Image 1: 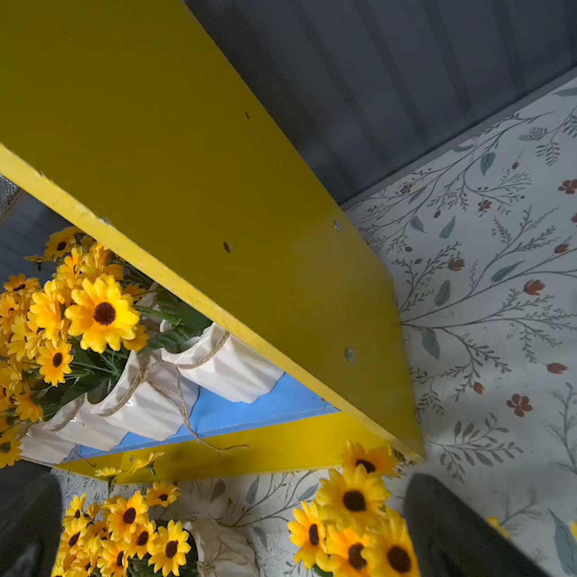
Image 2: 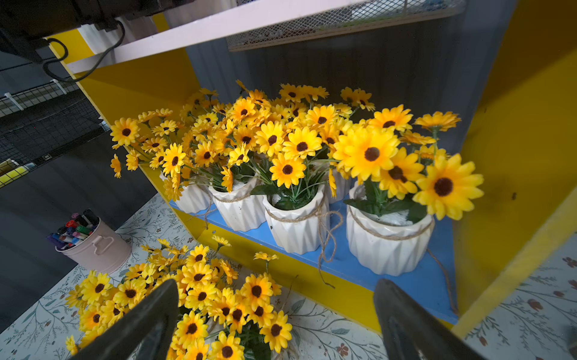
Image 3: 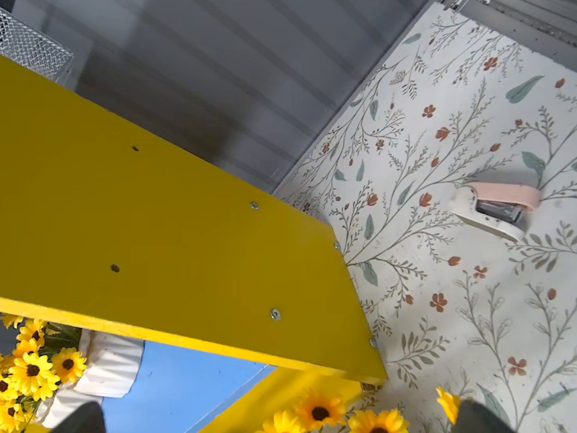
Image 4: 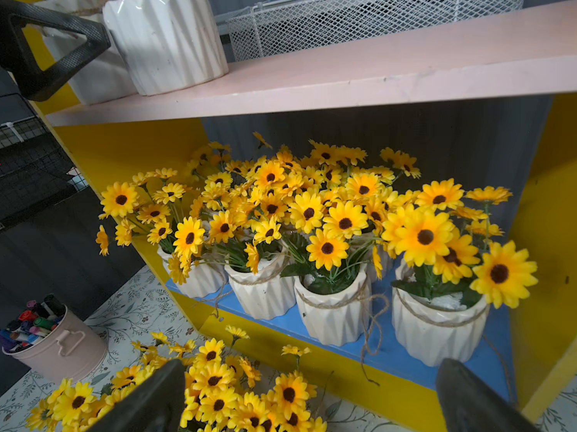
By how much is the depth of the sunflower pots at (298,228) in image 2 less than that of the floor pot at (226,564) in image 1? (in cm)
8.6 centimeters
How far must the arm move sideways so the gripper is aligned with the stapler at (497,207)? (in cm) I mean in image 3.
17.7 centimeters to the right
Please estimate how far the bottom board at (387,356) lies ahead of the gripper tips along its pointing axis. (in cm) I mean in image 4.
approximately 14.2 centimeters
